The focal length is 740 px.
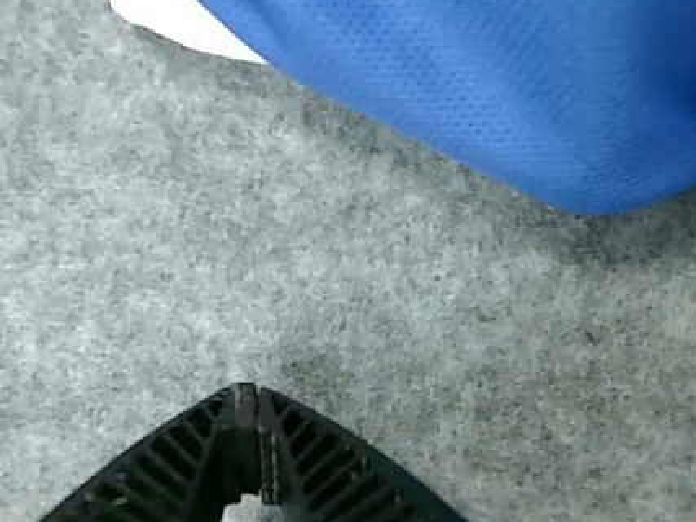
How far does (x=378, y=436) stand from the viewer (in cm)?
13.1

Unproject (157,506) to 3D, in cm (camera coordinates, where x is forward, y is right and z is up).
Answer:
(9.6, -2.5, -3.2)

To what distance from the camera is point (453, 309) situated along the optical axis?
5.25 inches

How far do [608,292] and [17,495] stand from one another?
0.370 ft

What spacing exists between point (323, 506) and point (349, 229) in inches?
2.13

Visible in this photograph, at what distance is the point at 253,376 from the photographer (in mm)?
133

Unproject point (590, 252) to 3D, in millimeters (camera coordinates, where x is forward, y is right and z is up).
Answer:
(133, 42, 1)

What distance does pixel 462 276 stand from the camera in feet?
0.44

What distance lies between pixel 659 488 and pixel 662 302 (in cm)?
3.1

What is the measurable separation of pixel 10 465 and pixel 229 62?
0.280 ft

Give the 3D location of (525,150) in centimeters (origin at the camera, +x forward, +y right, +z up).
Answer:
(11.2, 2.6, 1.6)

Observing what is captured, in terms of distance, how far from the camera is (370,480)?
0.10 meters

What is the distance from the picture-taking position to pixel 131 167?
138 millimetres

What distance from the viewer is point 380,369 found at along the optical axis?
0.435 ft

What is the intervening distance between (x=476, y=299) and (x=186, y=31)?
0.07 meters

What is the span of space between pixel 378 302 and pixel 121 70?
0.215ft

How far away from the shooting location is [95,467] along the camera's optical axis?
0.13 metres

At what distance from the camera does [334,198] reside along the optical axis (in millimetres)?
136
